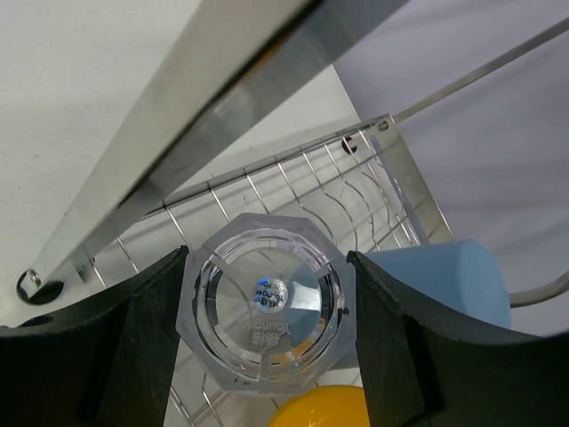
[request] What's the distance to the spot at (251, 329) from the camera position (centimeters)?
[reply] Approximately 12.7 cm.
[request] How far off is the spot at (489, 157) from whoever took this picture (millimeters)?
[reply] Approximately 472 mm.
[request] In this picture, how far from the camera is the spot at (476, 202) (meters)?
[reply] Approximately 0.502 m.
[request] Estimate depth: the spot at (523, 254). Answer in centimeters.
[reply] Approximately 48.5 cm.
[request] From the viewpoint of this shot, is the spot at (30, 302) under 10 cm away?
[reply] No.
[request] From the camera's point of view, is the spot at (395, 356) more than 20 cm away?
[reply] No.
